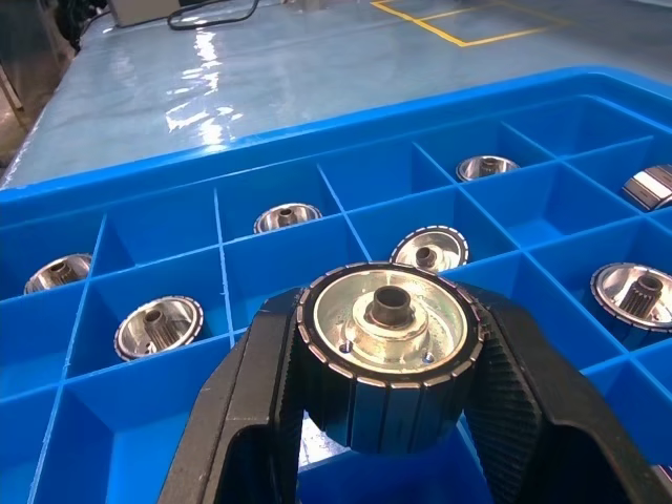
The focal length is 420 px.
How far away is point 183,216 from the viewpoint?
0.211 metres

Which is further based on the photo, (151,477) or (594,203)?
(594,203)

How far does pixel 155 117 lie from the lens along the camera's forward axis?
0.429m

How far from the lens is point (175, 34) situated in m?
0.724

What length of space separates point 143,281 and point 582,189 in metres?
0.214

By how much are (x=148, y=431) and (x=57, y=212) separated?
0.368ft

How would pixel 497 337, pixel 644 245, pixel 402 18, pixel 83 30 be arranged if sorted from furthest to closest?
pixel 83 30 > pixel 402 18 > pixel 644 245 > pixel 497 337

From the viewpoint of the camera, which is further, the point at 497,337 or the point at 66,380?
the point at 66,380

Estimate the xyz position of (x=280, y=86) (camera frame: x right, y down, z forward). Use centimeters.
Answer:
(-5.4, -18.5, 45.6)

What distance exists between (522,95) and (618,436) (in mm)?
230

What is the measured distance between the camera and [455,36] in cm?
53.1

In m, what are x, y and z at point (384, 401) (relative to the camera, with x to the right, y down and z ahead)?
(0.009, 0.025, 0.068)

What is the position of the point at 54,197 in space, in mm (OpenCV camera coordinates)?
(-128, -25, 189)

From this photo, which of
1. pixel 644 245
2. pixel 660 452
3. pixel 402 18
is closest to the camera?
pixel 660 452

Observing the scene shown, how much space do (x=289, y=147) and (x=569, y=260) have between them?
141 mm

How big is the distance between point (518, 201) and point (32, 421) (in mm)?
229

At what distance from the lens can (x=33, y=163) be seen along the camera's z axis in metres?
0.380

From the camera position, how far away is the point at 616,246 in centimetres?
18.2

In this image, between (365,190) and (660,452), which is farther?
(365,190)

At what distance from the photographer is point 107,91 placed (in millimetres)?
517

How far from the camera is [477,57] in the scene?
0.464 m

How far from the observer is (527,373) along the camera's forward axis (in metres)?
0.063

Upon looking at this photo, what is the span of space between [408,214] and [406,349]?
131 millimetres
